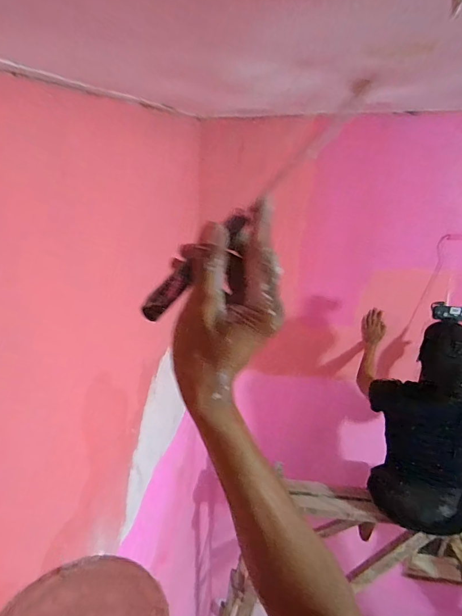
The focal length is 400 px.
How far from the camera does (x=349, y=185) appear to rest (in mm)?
1917

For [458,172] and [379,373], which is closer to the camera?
[458,172]

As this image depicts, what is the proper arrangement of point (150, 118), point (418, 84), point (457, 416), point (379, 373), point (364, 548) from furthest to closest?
point (364, 548) → point (379, 373) → point (418, 84) → point (457, 416) → point (150, 118)

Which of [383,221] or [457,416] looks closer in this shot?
[457,416]

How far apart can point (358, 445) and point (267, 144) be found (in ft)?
5.200

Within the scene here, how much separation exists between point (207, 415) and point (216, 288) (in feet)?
0.289

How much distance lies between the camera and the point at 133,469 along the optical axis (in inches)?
45.67

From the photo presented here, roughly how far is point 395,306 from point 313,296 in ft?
1.339

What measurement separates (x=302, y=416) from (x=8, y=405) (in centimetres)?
194.0

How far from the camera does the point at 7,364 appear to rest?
64.0 centimetres

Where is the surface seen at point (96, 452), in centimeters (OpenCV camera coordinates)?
(-31.9, 34.4, 91.4)

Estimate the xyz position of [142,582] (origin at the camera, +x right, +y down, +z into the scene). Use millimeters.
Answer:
(-94, 292, 398)

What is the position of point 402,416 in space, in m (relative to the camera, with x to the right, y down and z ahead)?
(0.660, 0.424, 1.540)

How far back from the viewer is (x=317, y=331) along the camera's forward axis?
7.069ft

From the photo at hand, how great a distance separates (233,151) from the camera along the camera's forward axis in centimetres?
189.9

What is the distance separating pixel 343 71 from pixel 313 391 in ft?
4.949

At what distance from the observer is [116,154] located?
3.359 ft

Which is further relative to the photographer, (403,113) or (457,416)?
(403,113)

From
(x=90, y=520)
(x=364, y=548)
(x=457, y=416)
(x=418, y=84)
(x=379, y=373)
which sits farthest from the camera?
(x=364, y=548)

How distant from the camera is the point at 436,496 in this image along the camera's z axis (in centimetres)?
150.6

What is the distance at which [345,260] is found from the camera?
199.6 centimetres

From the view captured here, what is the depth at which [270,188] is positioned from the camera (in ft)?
6.602

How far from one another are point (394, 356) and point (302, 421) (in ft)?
2.262
